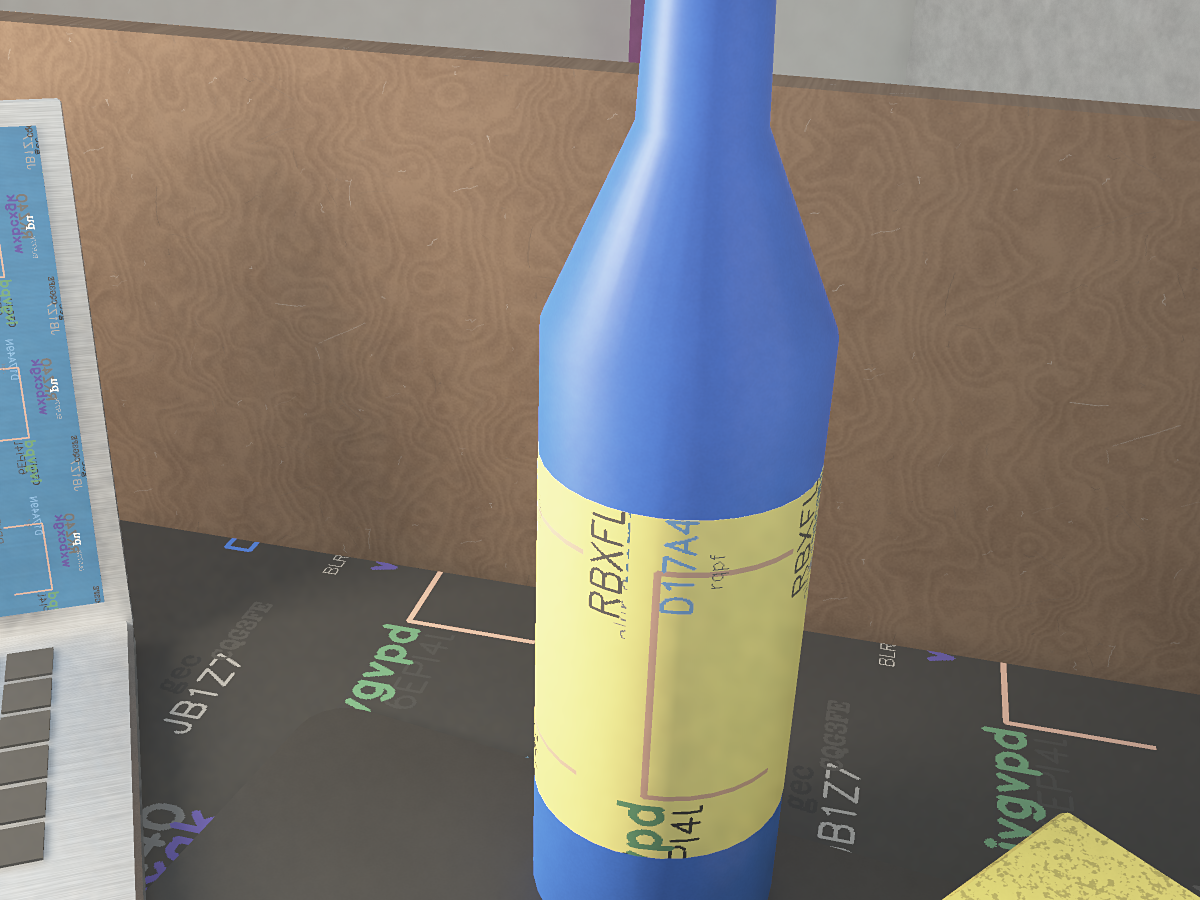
Depth to pixel (x=757, y=202), please. 12.1 in
Which is the more distant of pixel (x=528, y=757) and pixel (x=667, y=76)? Pixel (x=528, y=757)
Which is closest to the camera between pixel (x=807, y=447) and pixel (x=18, y=363)? Pixel (x=807, y=447)
Give me the range from the camera to pixel (x=803, y=449). 12.9 in
Work out how far pixel (x=542, y=527) is from the camera's viewpoint. 14.0 in
So how far is pixel (x=757, y=202) from pixel (x=528, y=757)? 9.6 in
